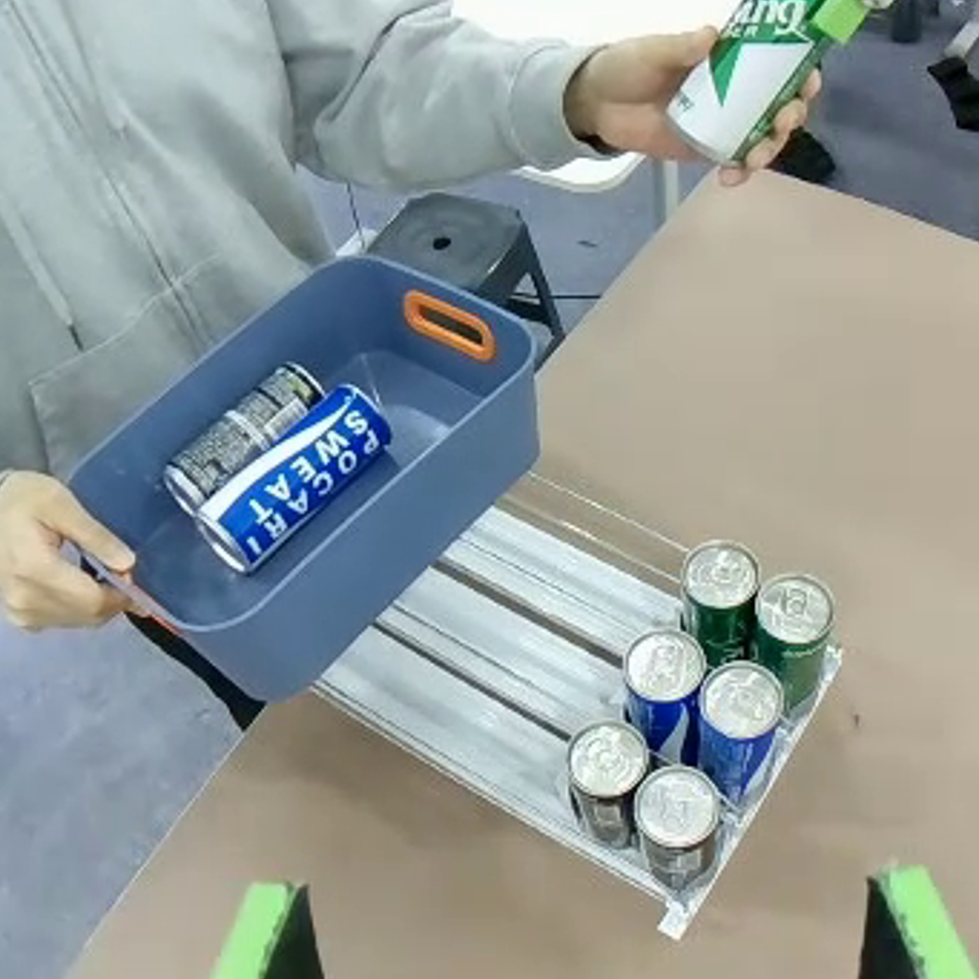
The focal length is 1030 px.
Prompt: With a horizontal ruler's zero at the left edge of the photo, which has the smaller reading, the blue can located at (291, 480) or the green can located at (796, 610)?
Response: the blue can

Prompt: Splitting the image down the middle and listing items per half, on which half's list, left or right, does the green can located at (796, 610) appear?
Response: right

